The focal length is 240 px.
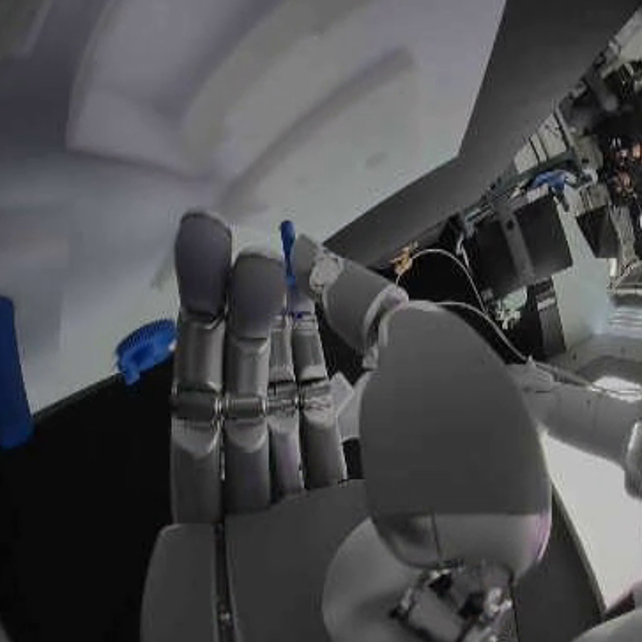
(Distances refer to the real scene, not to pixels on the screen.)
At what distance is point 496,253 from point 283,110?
114.9 centimetres

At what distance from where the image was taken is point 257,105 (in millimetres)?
72

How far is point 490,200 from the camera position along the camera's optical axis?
838 millimetres

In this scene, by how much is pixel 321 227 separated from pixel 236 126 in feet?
0.47

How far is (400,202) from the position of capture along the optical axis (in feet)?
0.91

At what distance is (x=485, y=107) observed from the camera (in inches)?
5.06

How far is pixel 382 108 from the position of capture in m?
0.10

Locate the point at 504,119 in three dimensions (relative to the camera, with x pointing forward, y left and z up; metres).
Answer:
(0.149, -0.164, 0.157)

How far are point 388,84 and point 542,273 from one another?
1185 mm

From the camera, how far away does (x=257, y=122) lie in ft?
0.26

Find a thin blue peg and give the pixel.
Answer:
(289, 248)

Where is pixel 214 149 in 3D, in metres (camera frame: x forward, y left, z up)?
(0.080, 0.042, 0.054)

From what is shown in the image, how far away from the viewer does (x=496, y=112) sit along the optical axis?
13.6 centimetres

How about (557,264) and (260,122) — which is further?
(557,264)

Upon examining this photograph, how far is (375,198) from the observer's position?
0.22 m

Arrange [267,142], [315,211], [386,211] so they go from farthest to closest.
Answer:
[386,211]
[315,211]
[267,142]

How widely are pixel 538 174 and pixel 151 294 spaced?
118.6 cm

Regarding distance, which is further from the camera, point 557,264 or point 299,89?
point 557,264
